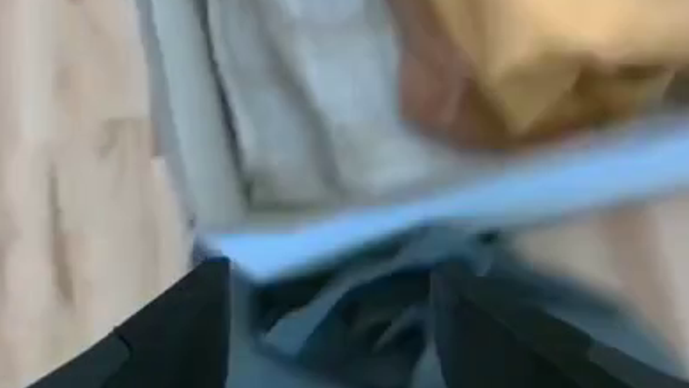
Operator: Are the camera and the spot at (468, 151) separated by more than 0.55 meters?
Robot: nope
Operator: At what distance from the camera does the spot at (266, 31) appear? Tell me briefly.
Robot: The camera is 0.345 meters from the spot at (266, 31).
Operator: how far between the spot at (571, 371) and the spot at (94, 372)
Tell me briefly.
Robot: Just about 0.055 meters.
Operator: What's the depth of the spot at (571, 371) in this frame? Tell me briefly.
Robot: Looks like 0.071 meters.
Operator: What's the range from the camera to the spot at (546, 108)? Tell me briefly.
Robot: 0.295 meters.
Operator: From the camera, how far is the spot at (94, 372)? Tell me briefly.
Robot: That's 0.061 meters.
Operator: Compared with the spot at (626, 263), is the spot at (427, 147) farther from the camera?
Robot: nope
